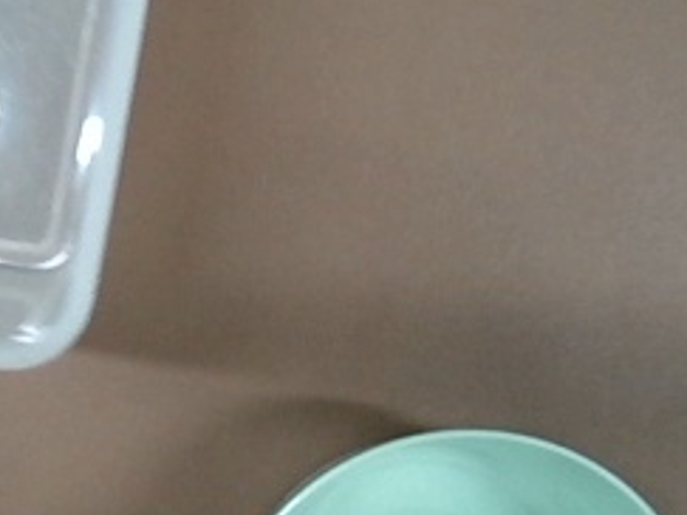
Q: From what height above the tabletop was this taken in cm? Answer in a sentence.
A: It's 28.9 cm up.
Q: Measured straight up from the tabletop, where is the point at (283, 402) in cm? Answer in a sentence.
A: Its height is 0.0 cm.
